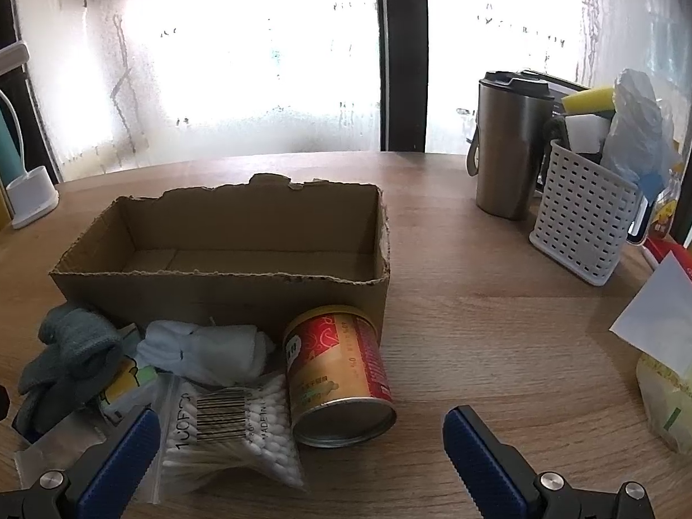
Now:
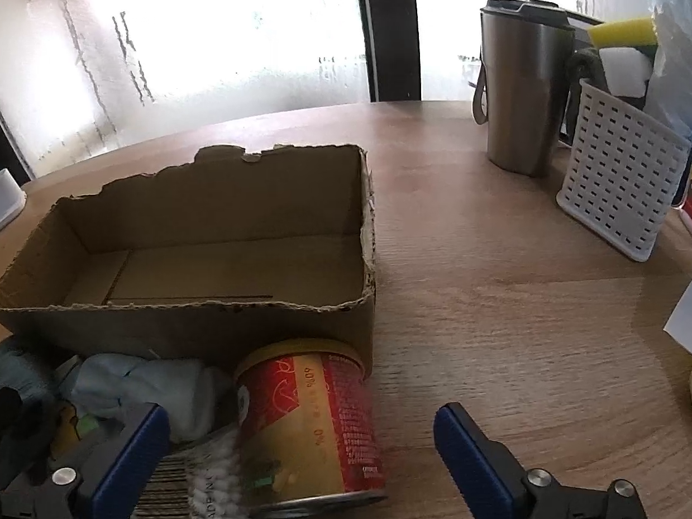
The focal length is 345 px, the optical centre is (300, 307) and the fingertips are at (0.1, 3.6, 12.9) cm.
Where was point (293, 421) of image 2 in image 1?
[334, 352]
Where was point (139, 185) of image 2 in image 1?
[197, 195]
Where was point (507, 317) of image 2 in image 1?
[483, 319]
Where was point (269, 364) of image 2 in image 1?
[316, 320]
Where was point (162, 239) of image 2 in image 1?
[207, 244]
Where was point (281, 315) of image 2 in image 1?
[327, 287]
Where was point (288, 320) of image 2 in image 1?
[331, 292]
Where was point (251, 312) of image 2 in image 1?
[308, 283]
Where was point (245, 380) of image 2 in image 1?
[296, 332]
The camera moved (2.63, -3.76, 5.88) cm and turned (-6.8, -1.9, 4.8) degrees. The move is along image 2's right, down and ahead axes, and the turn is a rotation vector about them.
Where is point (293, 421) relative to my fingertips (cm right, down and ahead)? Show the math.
Same point in image 1: (334, 352)
Lens distortion: small
With the camera's turn undone = (334, 352) rotated by (6.8, 1.9, -4.8) degrees = (347, 307)
Disparity in y = 307 − 421 = -114 px
Pixels from centre = 307 − 307 = 0 px
Depth = (focal length × move down − pixels from centre × move ahead) / disparity = (345 × (-3.76) − 0 × 5.88) / (-114) = (-1297.2 − 0) / (-114) = -1297.2 / (-114) = 11.4 cm
Right of the camera = (x − centre x) × depth / focal length = (293 − 300) × 11.4 / 345 = -0.2 cm
Down from the camera = (y − centre y) × depth / focal length = (421 − 307) × 11.4 / 345 = 3.8 cm
Offset = (right, down, depth) − fingertips = (-0.2, 3.8, 11.4) − (0.1, 3.6, 12.9) = (-0.3, 0.2, -1.5) cm
Between the fingers? yes
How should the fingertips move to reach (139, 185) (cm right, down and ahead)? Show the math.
Same point in image 1: (197, 195)
Lens distortion: too large to triangulate
Depth ≈ 22.5 cm
Right of the camera ≈ -12.0 cm
Down from the camera ≈ -9.1 cm
Offset = (right, down, depth) − fingertips = (-12.0, -9.1, 22.5) − (0.1, 3.6, 12.9) = (-12.1, -12.7, 9.6) cm
Between the fingers? no
